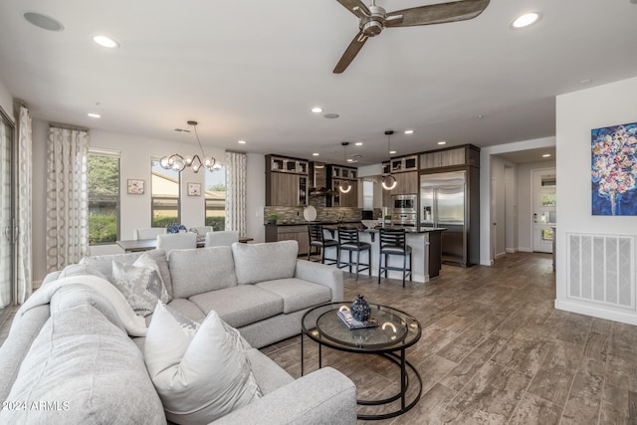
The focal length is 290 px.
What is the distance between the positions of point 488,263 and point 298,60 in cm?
606

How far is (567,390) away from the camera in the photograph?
2.04m

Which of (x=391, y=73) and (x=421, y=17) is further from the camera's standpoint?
(x=391, y=73)

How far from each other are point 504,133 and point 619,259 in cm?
302

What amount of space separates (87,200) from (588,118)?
7.56 m

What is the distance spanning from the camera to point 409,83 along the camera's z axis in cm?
327

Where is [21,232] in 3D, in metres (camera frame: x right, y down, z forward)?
(-3.99, 0.27, 3.85)

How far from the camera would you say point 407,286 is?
475cm

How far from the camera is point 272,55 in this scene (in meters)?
2.68

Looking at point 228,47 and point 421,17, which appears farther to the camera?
point 228,47

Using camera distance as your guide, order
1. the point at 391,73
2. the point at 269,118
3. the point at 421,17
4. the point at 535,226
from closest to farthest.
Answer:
the point at 421,17 → the point at 391,73 → the point at 269,118 → the point at 535,226

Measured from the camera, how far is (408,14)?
1.72 m

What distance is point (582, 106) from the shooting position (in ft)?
11.5

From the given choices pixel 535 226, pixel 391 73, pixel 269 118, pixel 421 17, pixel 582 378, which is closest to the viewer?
pixel 421 17

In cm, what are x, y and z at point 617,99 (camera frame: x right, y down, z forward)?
(343, -130, 328)

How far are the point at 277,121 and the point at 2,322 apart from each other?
4303mm

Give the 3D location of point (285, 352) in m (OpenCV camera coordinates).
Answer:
(-0.30, 1.25, 2.55)

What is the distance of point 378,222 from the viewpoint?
693 cm

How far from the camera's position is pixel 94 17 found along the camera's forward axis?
216 cm

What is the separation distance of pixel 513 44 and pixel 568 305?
10.5 feet

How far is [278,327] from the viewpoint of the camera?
265 cm

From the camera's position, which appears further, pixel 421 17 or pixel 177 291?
pixel 177 291

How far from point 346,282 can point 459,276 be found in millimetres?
2248
